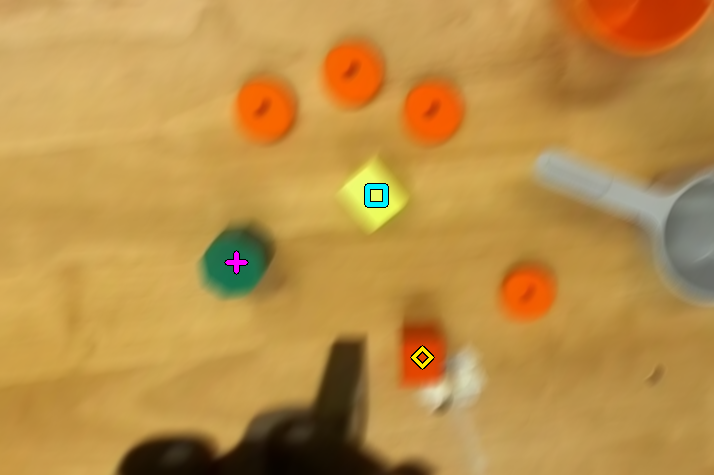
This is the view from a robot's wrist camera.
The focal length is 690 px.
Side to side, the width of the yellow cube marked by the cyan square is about 3.6 centimetres.
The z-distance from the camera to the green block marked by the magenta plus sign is 43.2 centimetres.
